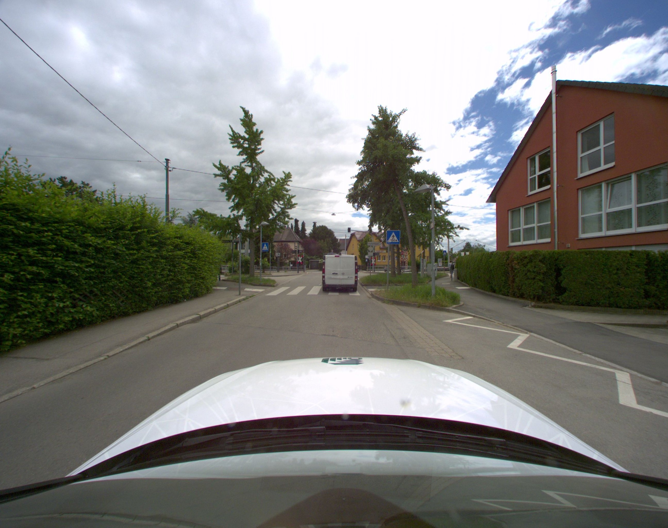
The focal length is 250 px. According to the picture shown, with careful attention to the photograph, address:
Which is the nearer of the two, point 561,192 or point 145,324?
point 145,324

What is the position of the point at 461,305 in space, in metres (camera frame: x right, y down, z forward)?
(4.10, 1.41, 8.32)

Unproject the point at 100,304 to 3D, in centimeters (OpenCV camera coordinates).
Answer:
(-576, 99, 605)

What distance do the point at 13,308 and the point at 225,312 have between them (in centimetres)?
424

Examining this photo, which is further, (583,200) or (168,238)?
(583,200)

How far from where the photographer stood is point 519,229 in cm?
1520

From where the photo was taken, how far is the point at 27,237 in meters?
4.62

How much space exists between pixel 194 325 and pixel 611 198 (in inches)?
631

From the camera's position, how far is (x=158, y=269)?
25.3 feet

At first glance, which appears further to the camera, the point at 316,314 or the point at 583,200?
the point at 583,200

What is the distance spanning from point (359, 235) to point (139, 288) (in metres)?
62.6

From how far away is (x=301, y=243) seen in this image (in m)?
67.8

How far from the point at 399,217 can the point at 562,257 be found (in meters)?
13.9

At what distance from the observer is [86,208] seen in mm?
6072

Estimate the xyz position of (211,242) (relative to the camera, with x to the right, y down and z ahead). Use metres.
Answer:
(-5.89, -0.90, 11.57)

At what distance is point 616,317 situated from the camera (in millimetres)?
6871

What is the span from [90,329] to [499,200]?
794 inches

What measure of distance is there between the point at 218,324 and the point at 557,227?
14.9 m

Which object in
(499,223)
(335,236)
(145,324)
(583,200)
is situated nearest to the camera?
(145,324)

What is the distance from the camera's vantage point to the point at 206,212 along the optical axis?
818 inches

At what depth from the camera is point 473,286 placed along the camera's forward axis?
13.4 m

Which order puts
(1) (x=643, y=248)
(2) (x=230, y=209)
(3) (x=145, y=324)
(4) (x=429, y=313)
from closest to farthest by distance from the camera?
(3) (x=145, y=324), (4) (x=429, y=313), (1) (x=643, y=248), (2) (x=230, y=209)

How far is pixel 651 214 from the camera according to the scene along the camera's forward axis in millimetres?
9086
